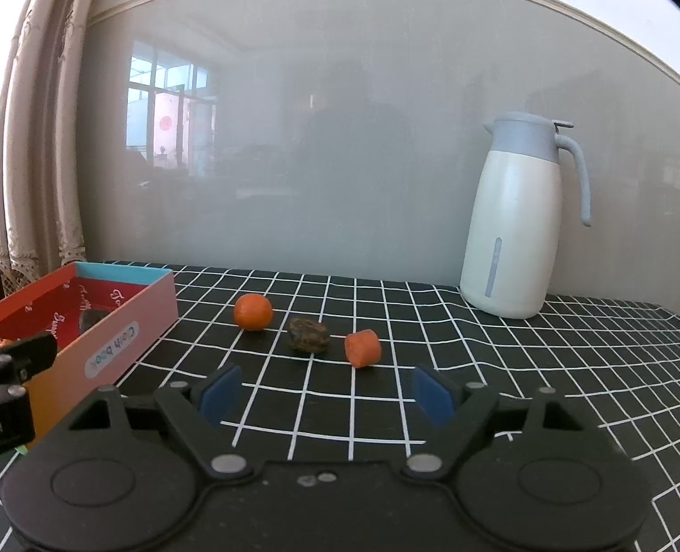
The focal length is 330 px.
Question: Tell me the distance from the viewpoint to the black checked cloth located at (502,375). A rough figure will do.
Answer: It's roughly 0.28m from the lens.

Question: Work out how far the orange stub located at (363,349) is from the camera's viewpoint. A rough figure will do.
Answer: Roughly 0.28m.

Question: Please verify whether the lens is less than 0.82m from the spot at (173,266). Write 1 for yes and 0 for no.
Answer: 1

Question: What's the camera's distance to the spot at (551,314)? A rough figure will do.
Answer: The depth is 0.42m.

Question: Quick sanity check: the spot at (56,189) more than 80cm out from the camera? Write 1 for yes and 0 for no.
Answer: 0

